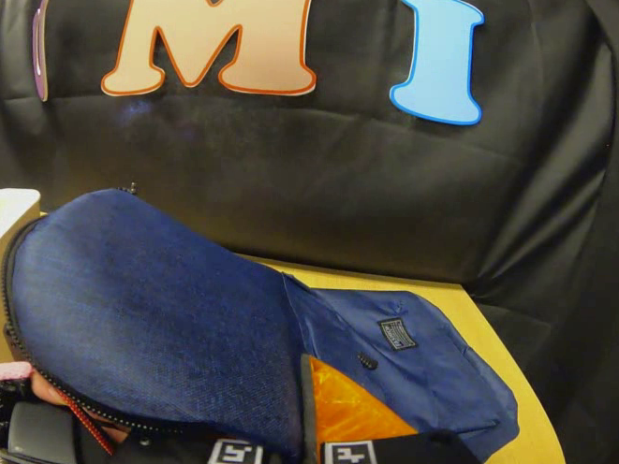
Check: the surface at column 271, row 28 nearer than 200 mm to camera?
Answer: no
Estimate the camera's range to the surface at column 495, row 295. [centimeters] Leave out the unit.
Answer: 62.7
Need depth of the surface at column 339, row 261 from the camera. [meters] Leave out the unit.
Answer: 0.591
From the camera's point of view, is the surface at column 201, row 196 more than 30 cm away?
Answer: yes
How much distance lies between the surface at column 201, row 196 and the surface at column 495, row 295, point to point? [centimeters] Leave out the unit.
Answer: 71.8
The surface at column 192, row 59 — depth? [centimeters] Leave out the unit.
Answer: 41.1
